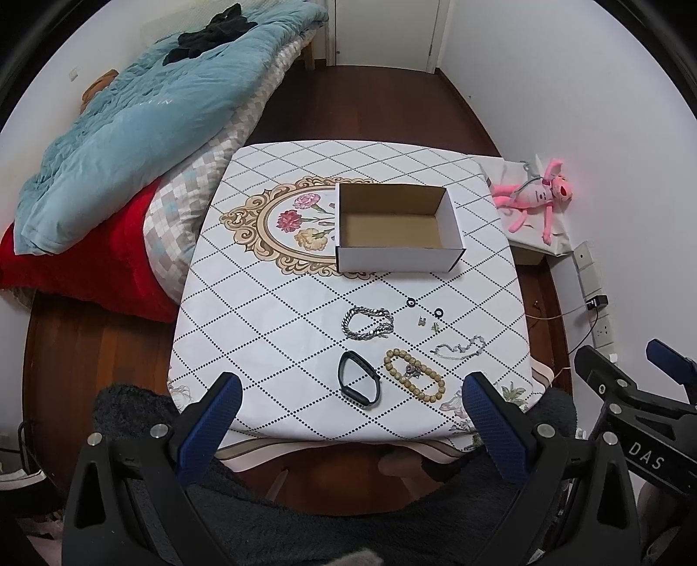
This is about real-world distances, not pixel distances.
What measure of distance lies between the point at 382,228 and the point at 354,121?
119.5 cm

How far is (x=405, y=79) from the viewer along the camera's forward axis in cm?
156.6

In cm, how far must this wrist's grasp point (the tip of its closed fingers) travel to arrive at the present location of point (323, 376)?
22.0

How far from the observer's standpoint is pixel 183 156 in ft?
1.45

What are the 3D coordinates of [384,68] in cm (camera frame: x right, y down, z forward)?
(29.8, -195.6, 166.3)

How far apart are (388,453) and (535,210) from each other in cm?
94.8

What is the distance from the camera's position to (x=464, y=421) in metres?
0.31

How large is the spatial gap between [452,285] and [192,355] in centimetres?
40.7

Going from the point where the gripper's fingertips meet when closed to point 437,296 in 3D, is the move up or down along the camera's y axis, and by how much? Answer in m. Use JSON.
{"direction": "up", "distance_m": 0.033}

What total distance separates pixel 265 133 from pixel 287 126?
13.1cm

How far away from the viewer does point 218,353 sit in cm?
34.1

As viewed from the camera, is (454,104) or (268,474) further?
(454,104)

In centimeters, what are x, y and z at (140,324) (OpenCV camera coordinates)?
(-80.1, 11.1, 78.8)

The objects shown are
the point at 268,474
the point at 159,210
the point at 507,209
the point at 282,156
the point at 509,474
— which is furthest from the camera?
the point at 507,209

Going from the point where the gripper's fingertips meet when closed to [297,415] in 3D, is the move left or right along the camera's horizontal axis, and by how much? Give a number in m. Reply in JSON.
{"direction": "left", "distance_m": 0.067}

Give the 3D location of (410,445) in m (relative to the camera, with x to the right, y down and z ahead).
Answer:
(0.097, 0.242, 0.375)

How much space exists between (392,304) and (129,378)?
99.3cm

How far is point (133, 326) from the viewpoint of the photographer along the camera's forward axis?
784 millimetres

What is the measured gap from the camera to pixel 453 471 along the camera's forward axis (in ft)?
1.26

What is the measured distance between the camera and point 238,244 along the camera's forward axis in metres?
0.41

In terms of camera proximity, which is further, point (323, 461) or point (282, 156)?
point (323, 461)

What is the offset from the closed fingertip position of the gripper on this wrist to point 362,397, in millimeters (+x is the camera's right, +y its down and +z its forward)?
(16, 94, 190)

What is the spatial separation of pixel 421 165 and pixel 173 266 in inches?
21.10

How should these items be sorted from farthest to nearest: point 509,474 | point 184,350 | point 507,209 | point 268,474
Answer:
point 507,209 → point 268,474 → point 184,350 → point 509,474

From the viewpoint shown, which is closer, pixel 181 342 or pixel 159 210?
pixel 181 342

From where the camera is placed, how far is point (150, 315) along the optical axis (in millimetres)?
570

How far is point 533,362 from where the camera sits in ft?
1.35
